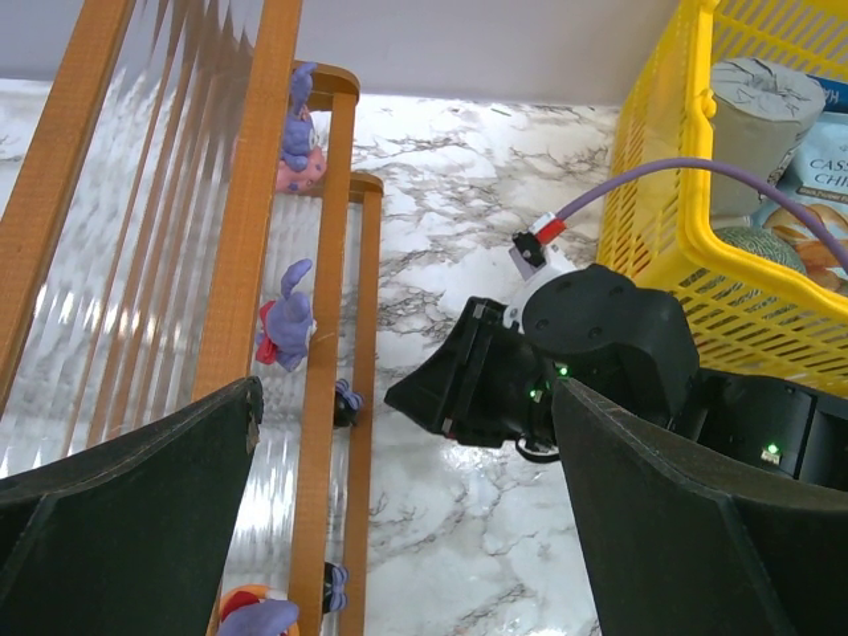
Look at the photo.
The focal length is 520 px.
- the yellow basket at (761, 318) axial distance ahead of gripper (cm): 20.7
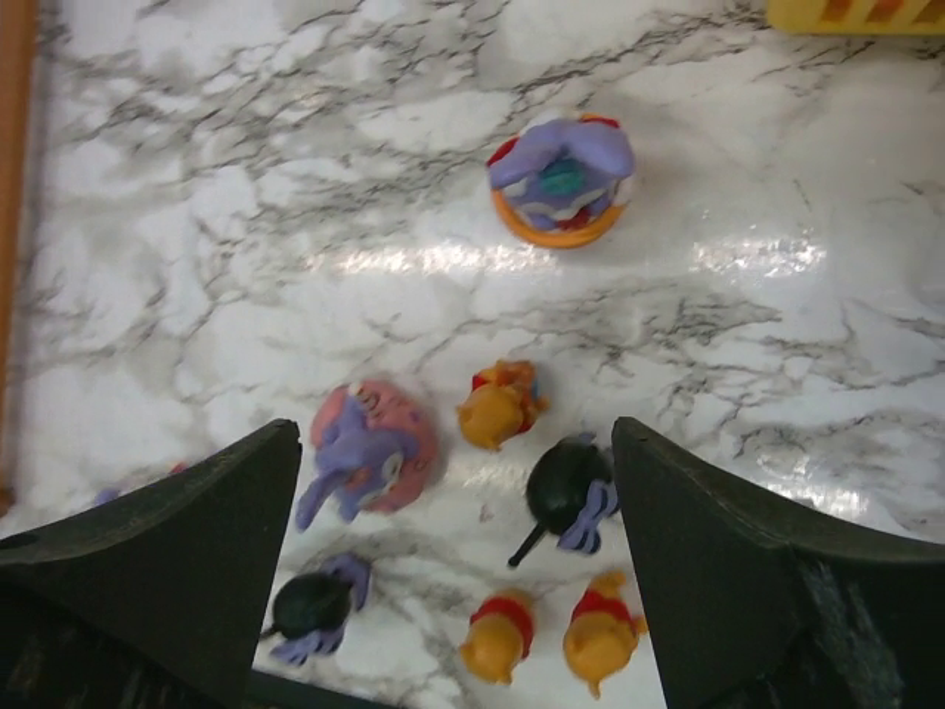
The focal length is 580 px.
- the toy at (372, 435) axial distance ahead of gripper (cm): 5.1
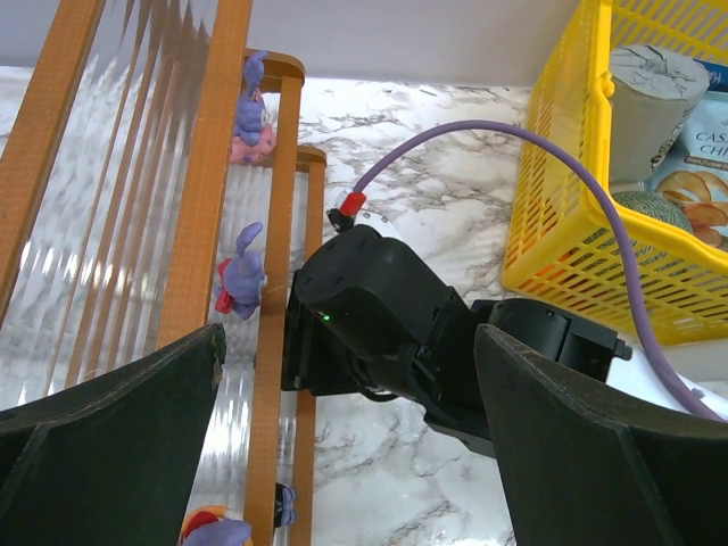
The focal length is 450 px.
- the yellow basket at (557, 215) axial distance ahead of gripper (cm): 26.1
